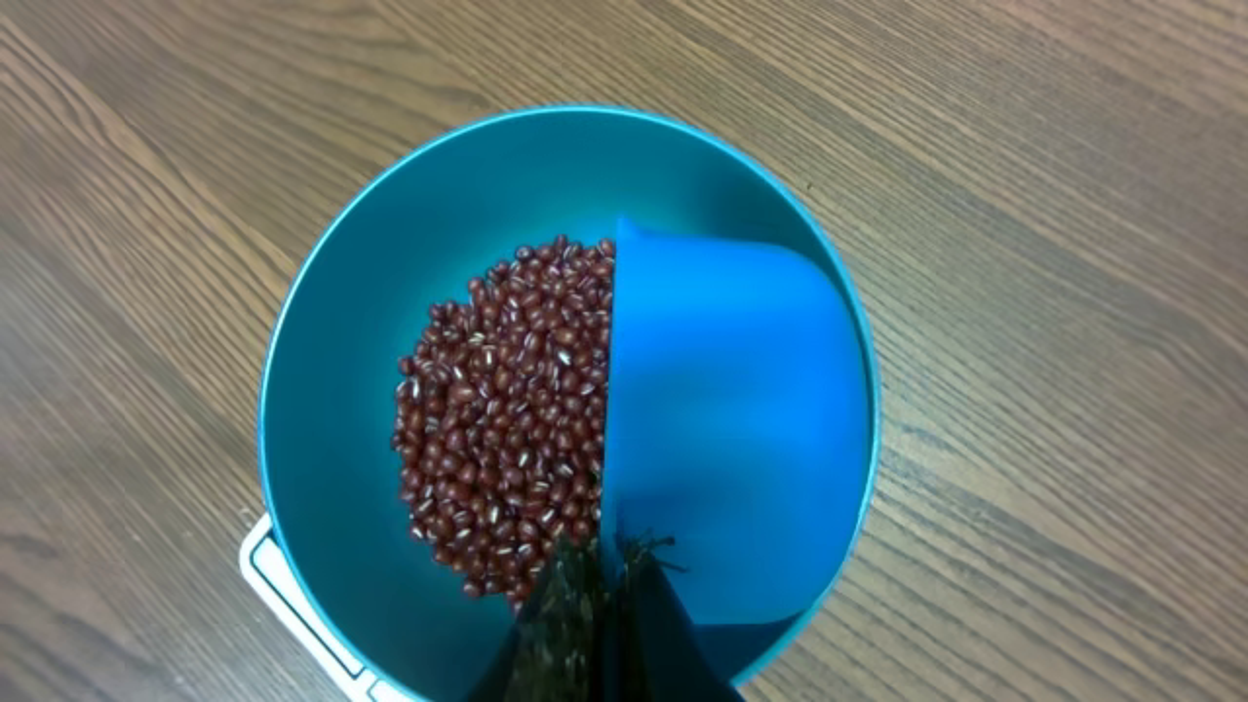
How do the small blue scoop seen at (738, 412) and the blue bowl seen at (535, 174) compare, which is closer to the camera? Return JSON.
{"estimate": "small blue scoop"}
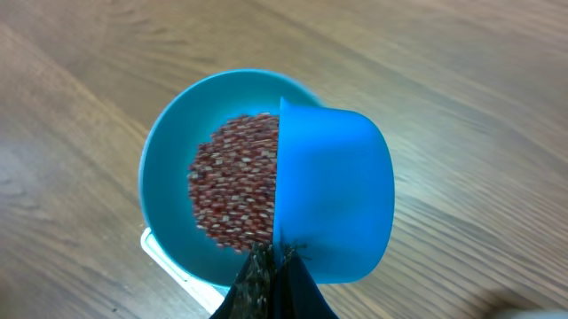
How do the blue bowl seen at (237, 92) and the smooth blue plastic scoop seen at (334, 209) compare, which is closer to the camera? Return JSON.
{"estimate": "smooth blue plastic scoop"}
